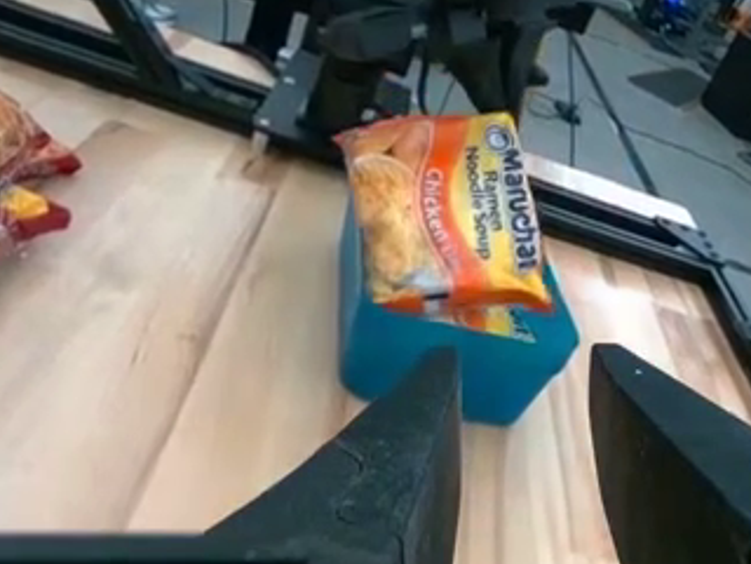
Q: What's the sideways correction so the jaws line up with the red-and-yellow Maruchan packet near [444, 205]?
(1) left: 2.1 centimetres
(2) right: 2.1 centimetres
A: 1
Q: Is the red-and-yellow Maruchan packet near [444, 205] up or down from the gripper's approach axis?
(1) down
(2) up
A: 1
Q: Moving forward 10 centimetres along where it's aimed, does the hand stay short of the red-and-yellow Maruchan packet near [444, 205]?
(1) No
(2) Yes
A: 2
